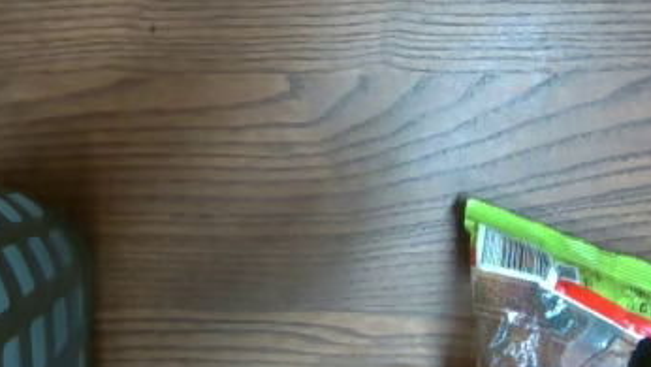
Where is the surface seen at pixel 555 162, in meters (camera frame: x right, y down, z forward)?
(0.115, -0.011, 0.313)

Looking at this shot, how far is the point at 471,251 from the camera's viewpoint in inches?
11.43

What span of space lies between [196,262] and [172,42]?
11.6cm

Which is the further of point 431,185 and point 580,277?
point 431,185

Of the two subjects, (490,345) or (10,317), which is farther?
(490,345)

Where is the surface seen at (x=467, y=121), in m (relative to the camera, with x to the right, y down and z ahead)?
(0.071, -0.031, 0.311)

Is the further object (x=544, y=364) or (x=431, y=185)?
(x=431, y=185)

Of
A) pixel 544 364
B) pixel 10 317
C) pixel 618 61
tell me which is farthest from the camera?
pixel 618 61

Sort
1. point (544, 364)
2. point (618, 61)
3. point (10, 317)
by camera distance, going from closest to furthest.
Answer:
1. point (10, 317)
2. point (544, 364)
3. point (618, 61)

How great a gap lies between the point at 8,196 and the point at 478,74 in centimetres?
22.8

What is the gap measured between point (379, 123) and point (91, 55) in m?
0.15

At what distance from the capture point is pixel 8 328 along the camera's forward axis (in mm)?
200

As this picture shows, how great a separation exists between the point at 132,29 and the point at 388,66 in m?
0.13

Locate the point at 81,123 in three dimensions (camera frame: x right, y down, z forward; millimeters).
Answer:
(-129, -32, 315)

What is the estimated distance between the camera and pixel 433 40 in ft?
1.00

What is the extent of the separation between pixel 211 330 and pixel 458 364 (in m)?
0.13

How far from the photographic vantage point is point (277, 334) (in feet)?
1.07

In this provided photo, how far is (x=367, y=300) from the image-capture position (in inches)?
12.72

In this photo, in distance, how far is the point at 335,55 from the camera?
12.13 inches

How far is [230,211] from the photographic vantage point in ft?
1.05

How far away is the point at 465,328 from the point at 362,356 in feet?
0.18

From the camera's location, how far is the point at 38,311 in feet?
0.74

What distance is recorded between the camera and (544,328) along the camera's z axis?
0.916 ft
